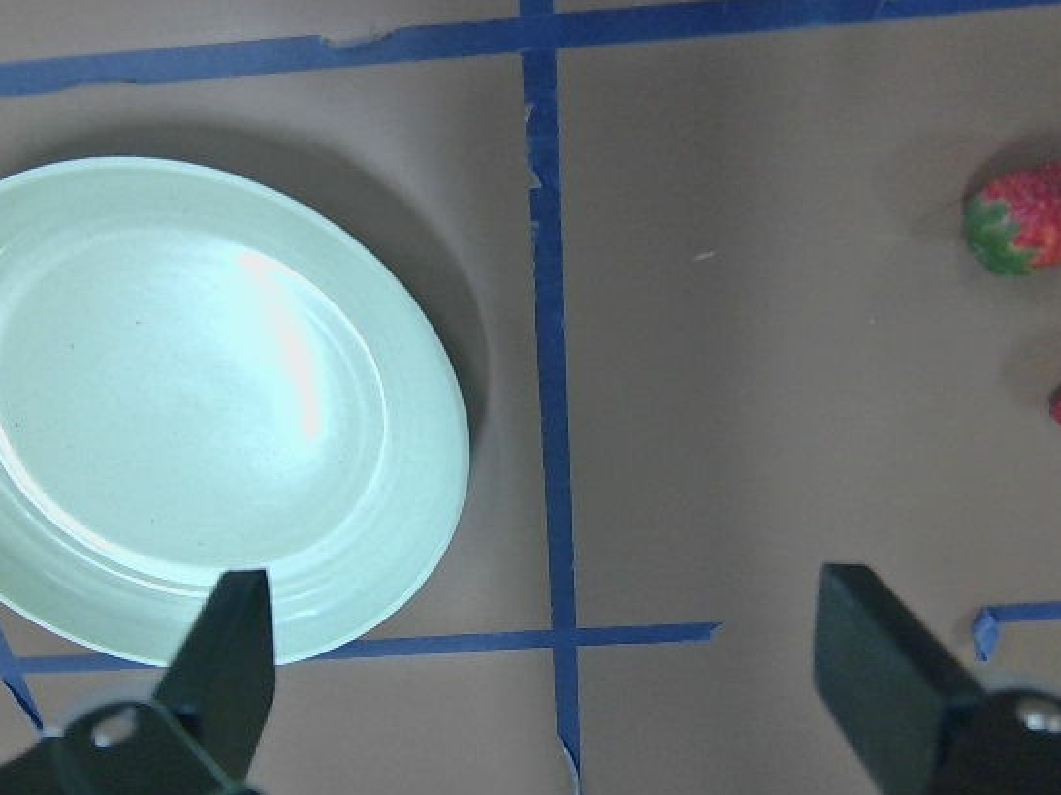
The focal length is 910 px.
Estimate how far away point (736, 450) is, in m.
0.326
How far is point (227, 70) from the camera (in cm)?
26.7
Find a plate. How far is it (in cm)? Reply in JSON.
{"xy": [161, 400], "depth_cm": 31.4}
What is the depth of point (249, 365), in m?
0.307
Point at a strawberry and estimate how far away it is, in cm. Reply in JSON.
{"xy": [1023, 222], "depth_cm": 26.0}
